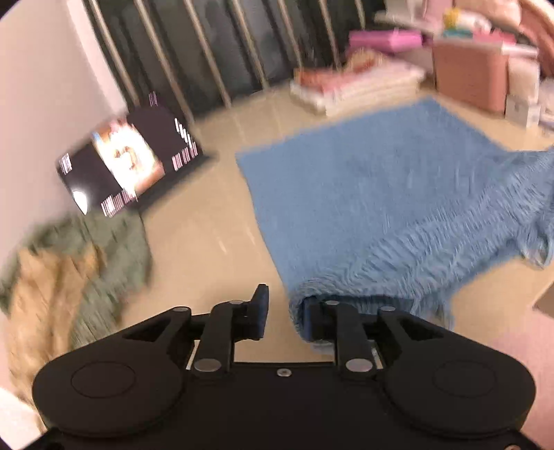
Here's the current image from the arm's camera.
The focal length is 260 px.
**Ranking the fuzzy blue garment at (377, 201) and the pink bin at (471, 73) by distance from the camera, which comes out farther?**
the pink bin

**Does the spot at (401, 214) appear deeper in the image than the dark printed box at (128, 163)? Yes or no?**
no

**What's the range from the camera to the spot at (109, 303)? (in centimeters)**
around 23.2 centimeters

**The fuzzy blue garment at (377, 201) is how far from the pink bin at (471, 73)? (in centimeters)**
around 37.9 centimeters

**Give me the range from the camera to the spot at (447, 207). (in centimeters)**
around 21.9 centimeters

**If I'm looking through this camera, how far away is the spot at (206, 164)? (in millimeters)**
around 462 millimeters

